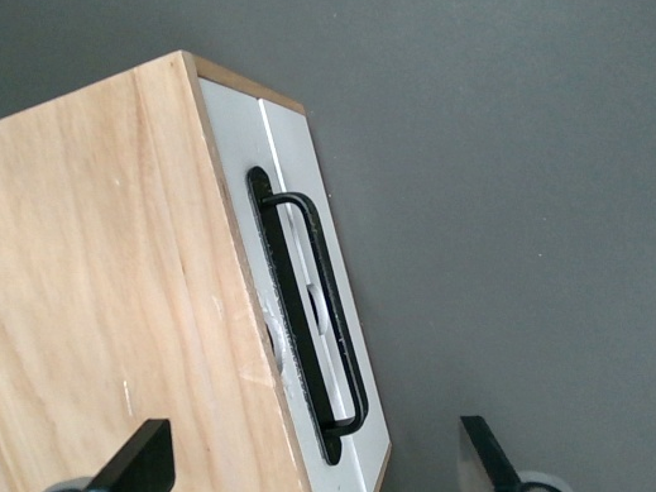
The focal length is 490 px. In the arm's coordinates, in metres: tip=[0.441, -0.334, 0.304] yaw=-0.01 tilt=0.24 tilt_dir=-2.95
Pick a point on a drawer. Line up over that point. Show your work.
Drawer: pixel (319, 335)
Spot straight below the gripper: (414, 285)
Gap right in the picture ≈ -0.049 m
Gap up in the picture ≈ -0.009 m
Picture right, in the arm's axes = (cos(yaw), sin(yaw)) = (cos(-0.01), sin(-0.01)) = (1.000, -0.010)
Picture up, in the arm's axes = (-sin(yaw), cos(yaw)) = (0.010, 1.000)
Move = gap right * picture right + gap up * picture up = -0.049 * (1.000, -0.010) + (-0.009) * (0.010, 1.000) = (-0.049, -0.009) m
New position = tip + move = (0.441, -0.334) + (-0.049, -0.009) = (0.392, -0.343) m
Distance to move = sqrt((-0.049)^2 + (-0.009)^2) = 0.050 m
Lined up before moving (within 0.02 m)? 0.050 >= 0.02, so no
